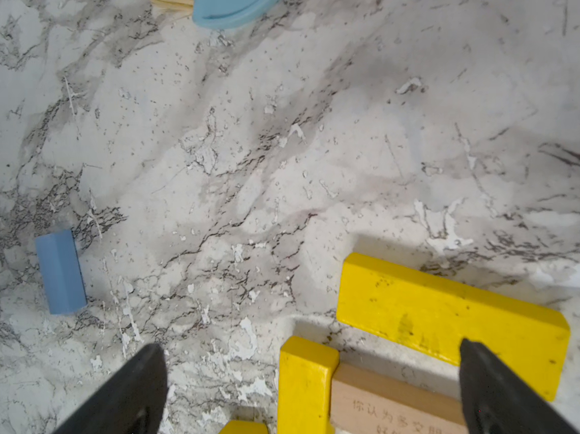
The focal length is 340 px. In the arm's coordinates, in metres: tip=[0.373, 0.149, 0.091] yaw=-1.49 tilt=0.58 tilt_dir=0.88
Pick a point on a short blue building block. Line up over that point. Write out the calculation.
Short blue building block: pixel (55, 246)
Going straight down, the gripper lands at: (370, 278)
Error right in the picture: about -0.250 m
Error up in the picture: about -0.018 m (measured parallel to the ground, though from here the point appears above the landing spot)
Picture right, in the arm's axes = (cos(yaw), sin(yaw)) = (cos(-1.49), sin(-1.49)) = (0.081, -0.997)
Picture up, in the arm's axes = (-sin(yaw), cos(yaw)) = (0.997, 0.081)
Move = error right * picture right + error up * picture up = -0.250 * (0.081, -0.997) + (-0.018) * (0.997, 0.081) = (-0.038, 0.248) m
Target = tip + move = (0.373, 0.149) + (-0.038, 0.248) = (0.335, 0.397) m
Length of the move = sqrt((-0.038)^2 + 0.248^2) = 0.251 m
Lined up already (within 0.02 m)? 0.251 >= 0.02, so no
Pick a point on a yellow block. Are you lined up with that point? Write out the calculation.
Yellow block: pixel (418, 309)
Going straight down, the gripper lands at: (370, 278)
Error right in the picture: about 0.021 m
Error up in the picture: about -0.010 m
Picture right, in the arm's axes = (cos(yaw), sin(yaw)) = (cos(-1.49), sin(-1.49)) = (0.081, -0.997)
Picture up, in the arm's axes = (-sin(yaw), cos(yaw)) = (0.997, 0.081)
Move = error right * picture right + error up * picture up = 0.021 * (0.081, -0.997) + (-0.010) * (0.997, 0.081) = (-0.008, -0.022) m
Target = tip + move = (0.373, 0.149) + (-0.008, -0.022) = (0.365, 0.127) m
Length of the move = sqrt((-0.008)^2 + (-0.022)^2) = 0.023 m
Lined up (within 0.02 m)? 0.023 >= 0.02, so no
